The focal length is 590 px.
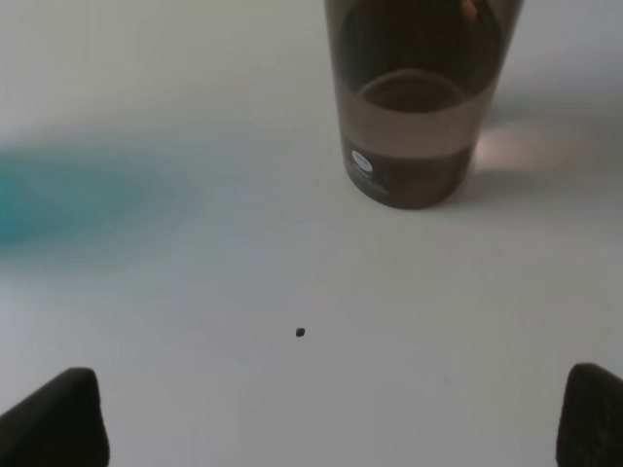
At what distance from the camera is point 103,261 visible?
0.302 metres

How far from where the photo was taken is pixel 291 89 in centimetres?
33.4

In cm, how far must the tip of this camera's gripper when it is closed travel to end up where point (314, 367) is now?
15.2

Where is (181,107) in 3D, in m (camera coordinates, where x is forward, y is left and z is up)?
(0.335, 0.074, 0.072)

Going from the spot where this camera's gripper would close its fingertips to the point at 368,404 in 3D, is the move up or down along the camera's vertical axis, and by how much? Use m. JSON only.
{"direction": "down", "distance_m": 0.044}

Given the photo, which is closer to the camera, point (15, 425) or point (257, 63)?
point (15, 425)

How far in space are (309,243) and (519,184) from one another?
0.109 metres

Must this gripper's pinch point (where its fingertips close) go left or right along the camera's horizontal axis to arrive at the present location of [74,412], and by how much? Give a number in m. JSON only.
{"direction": "left", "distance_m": 0.047}

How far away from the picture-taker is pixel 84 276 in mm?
299

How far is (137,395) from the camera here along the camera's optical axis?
0.271 m

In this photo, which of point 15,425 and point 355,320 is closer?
point 15,425

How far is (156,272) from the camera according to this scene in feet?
0.971

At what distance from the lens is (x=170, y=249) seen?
0.301 metres

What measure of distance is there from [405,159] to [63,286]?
0.588ft

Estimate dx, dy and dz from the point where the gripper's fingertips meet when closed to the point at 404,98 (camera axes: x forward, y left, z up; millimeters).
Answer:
(99, -31, 80)

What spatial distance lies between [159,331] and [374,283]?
10.5cm

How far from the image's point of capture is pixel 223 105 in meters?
0.333

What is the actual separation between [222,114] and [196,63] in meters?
0.039

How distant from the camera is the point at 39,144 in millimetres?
333

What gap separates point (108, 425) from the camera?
0.268 m

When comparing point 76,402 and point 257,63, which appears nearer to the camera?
point 76,402

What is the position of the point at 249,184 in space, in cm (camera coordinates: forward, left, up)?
(31.2, 3.4, 2.7)

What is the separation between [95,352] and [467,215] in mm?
190

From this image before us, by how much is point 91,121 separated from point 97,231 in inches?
2.72

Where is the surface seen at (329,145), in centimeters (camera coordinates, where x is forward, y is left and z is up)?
(31.7, -0.8, 4.8)
